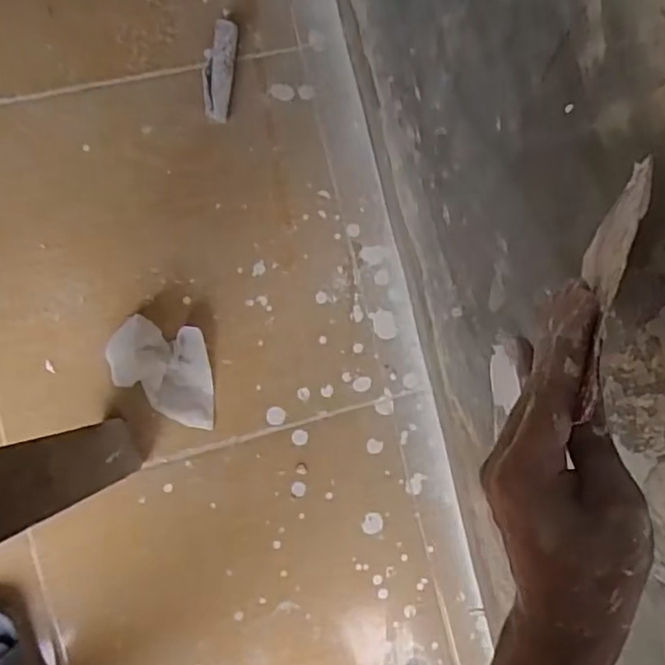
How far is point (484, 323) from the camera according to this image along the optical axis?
0.536 metres

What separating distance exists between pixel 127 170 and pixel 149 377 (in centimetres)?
22.0

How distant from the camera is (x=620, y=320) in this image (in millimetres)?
353

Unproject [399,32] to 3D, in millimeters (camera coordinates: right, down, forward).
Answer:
(58, -261, 556)

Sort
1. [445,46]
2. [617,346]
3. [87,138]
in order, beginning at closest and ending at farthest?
[617,346]
[445,46]
[87,138]

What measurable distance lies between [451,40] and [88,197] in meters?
0.404

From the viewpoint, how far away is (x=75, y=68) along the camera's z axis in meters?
0.670

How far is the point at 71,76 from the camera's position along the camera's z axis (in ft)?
2.199

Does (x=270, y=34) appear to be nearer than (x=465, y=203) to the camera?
No

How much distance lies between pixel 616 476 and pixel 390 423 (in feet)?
1.502

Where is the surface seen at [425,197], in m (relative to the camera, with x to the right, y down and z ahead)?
(0.087, -0.126, 0.596)

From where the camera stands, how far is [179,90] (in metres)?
0.686

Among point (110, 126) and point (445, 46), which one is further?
point (110, 126)

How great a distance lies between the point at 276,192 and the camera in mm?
701

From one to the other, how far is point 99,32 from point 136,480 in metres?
0.471

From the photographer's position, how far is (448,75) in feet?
1.601

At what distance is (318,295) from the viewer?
708 mm

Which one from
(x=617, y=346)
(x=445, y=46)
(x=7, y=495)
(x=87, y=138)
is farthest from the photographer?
(x=87, y=138)

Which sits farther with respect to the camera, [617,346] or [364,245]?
[364,245]

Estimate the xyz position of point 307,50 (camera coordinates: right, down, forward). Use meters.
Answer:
(-0.028, -0.311, 0.706)

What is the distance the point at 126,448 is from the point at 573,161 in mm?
492

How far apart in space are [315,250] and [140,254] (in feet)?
0.618

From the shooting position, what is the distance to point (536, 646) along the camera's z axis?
269 millimetres
